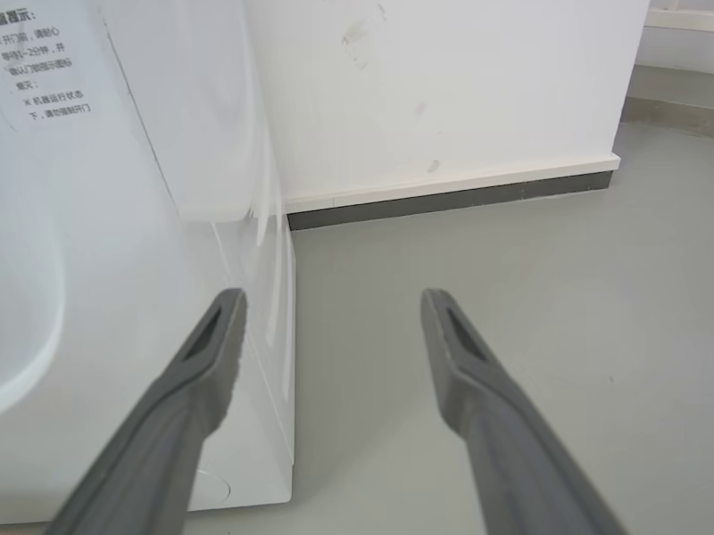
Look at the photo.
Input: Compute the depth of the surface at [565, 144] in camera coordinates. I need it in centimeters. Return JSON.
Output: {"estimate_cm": 91.8}
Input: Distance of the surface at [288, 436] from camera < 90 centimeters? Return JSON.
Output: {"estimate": true}
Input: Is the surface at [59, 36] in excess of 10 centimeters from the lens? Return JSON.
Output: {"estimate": true}
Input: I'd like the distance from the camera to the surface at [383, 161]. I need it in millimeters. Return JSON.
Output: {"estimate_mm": 910}
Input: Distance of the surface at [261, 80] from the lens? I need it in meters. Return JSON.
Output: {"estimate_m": 0.790}
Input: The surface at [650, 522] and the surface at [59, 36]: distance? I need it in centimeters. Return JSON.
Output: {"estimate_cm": 65.8}
